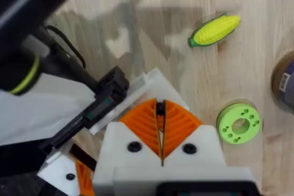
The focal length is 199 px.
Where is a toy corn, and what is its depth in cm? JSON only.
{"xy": [214, 30], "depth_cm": 32.5}
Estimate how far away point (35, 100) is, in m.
0.123
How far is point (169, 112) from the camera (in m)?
0.177
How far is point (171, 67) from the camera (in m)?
0.373
